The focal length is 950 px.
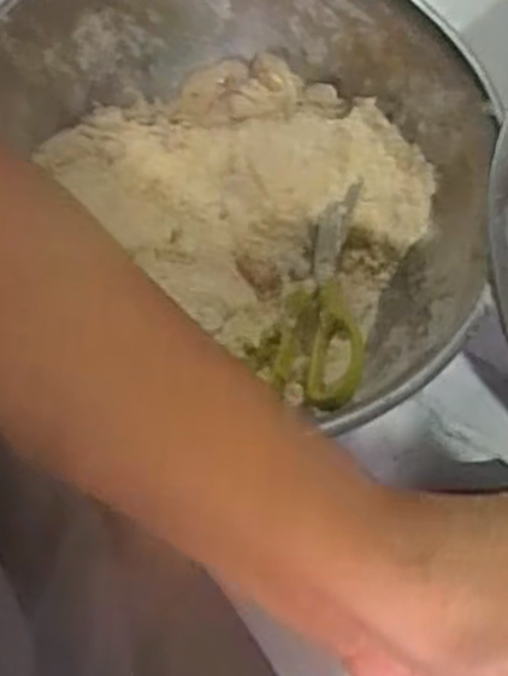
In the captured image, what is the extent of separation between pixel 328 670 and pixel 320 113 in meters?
0.33

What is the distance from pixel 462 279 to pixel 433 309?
0.081 feet

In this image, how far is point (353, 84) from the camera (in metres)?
0.61

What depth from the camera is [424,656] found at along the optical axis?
0.842 feet

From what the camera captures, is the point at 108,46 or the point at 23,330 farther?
the point at 108,46

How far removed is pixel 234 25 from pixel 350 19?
0.08m

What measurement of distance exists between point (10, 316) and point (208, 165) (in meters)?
0.34

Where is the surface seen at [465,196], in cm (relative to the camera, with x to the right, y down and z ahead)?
(12.8, -8.6, 56.8)

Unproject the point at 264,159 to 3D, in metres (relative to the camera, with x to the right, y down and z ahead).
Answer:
(0.006, -0.115, 0.599)

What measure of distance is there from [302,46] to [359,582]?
44.5 centimetres

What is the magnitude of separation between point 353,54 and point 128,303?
1.244ft

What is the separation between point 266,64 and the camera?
0.62 m

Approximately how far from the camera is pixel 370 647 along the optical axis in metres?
0.27

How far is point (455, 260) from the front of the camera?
1.802 feet

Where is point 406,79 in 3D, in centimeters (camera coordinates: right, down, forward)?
(9.7, -16.5, 58.6)

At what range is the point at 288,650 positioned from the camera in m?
0.55

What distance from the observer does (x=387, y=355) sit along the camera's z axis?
0.55m

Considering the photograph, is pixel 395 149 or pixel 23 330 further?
pixel 395 149

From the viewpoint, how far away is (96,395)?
0.924 feet

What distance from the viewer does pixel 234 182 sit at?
0.60 meters
